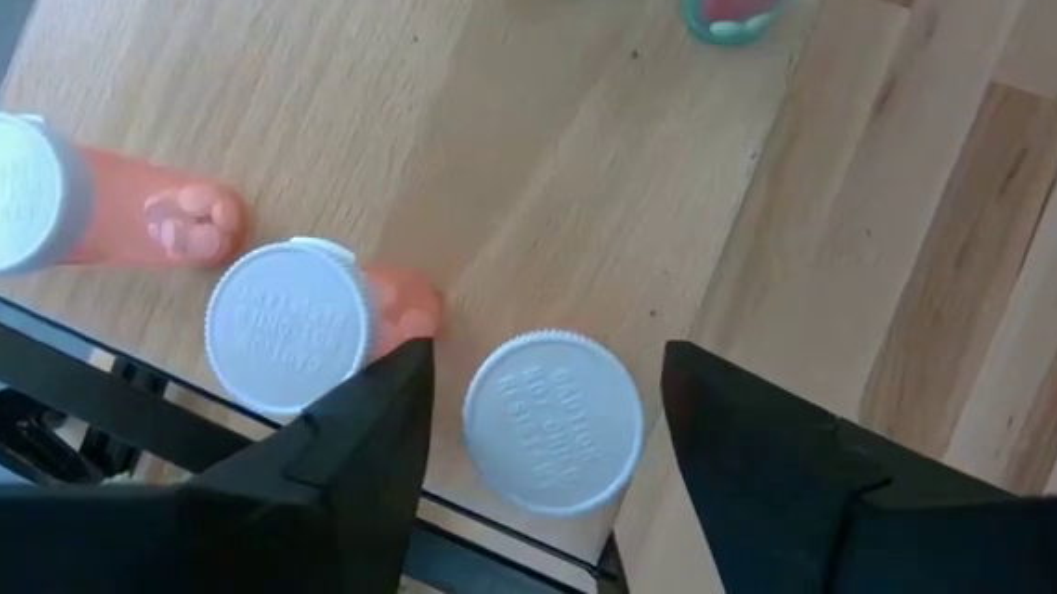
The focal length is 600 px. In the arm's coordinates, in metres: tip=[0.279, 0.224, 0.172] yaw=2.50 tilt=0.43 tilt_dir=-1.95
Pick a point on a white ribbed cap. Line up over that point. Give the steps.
White ribbed cap: pixel (4, 179)
Where the gripper would land: (561, 369)
Error right in the picture ≈ -0.088 m
Error up in the picture ≈ 0.033 m
Picture right, in the arm's axes = (cos(yaw), sin(yaw)) = (cos(2.50), sin(2.50)) = (-0.801, 0.598)
Picture up, in the arm's axes = (-sin(yaw), cos(yaw)) = (-0.598, -0.801)
Move = error right × picture right + error up × picture up = -0.088 × (-0.801, 0.598) + 0.033 × (-0.598, -0.801) = (0.051, -0.079) m
New position = tip + move = (0.279, 0.224) + (0.051, -0.079) = (0.330, 0.145) m
Distance to move = √(0.051² + (-0.079)²) = 0.094 m
Already lined up (within 0.02 m)? 0.094 ≥ 0.02, so no
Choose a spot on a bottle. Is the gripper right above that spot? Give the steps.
Bottle: pixel (32, 203)
Where the gripper would land: (561, 369)
Error right in the picture ≈ -0.084 m
Error up in the picture ≈ 0.029 m
Picture right, in the arm's axes = (cos(yaw), sin(yaw)) = (cos(2.50), sin(2.50)) = (-0.801, 0.598)
Picture up, in the arm's axes = (-sin(yaw), cos(yaw)) = (-0.598, -0.801)
Move = error right × picture right + error up × picture up = -0.084 × (-0.801, 0.598) + 0.029 × (-0.598, -0.801) = (0.050, -0.073) m
New position = tip + move = (0.279, 0.224) + (0.050, -0.073) = (0.329, 0.151) m
Distance to move = √(0.050² + (-0.073)²) = 0.088 m
Lined up (within 0.02 m)? 0.088 ≥ 0.02, so no
